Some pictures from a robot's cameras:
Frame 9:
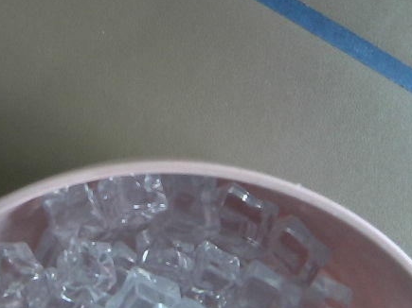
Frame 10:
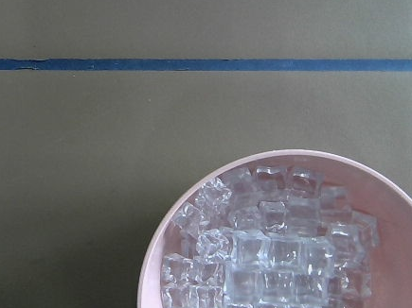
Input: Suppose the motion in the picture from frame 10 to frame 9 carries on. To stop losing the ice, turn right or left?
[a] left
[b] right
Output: [b] right
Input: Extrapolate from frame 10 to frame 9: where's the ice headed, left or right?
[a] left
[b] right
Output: [b] right
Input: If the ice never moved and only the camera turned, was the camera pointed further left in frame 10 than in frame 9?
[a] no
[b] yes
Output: [a] no
